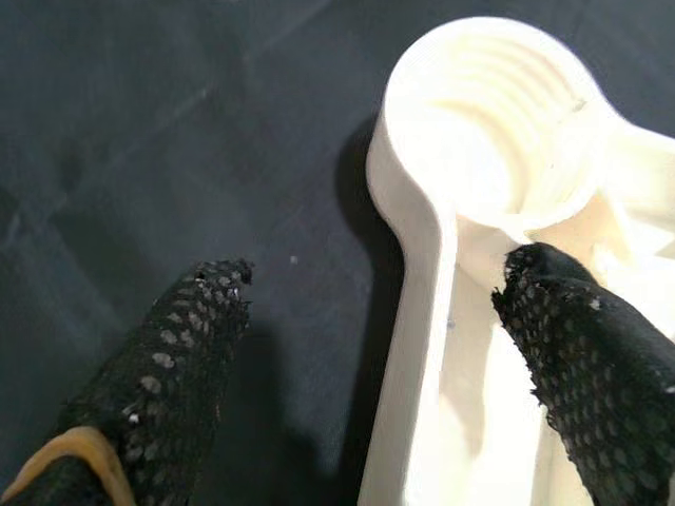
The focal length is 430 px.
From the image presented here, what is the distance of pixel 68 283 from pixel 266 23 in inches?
5.23

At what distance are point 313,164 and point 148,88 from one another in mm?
72

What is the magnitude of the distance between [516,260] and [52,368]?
0.455 feet

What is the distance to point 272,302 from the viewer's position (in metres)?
0.15

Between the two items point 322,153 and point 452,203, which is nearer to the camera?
point 452,203

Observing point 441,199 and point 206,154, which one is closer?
point 441,199

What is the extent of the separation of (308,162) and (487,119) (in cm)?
7.4

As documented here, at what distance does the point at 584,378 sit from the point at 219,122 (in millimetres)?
153

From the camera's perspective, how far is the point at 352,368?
5.82 inches

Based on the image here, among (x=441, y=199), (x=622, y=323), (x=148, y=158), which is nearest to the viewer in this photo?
(x=622, y=323)

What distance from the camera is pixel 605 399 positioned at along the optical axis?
0.210 ft

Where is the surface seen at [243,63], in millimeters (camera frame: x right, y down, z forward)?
(-40, -78, 180)

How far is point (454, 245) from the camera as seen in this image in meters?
0.12

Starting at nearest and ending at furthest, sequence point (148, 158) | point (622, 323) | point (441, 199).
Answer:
point (622, 323)
point (441, 199)
point (148, 158)

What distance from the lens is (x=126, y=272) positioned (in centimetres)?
14.7

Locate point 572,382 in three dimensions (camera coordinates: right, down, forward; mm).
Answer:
(40, 23, 72)

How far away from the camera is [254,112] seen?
0.576 feet

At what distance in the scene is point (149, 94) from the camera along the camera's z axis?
0.17 metres

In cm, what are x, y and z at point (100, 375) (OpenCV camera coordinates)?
(-3.4, 1.9, 6.2)

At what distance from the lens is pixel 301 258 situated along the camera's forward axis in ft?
0.52

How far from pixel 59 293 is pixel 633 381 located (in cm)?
15.6

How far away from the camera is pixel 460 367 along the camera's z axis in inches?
5.67
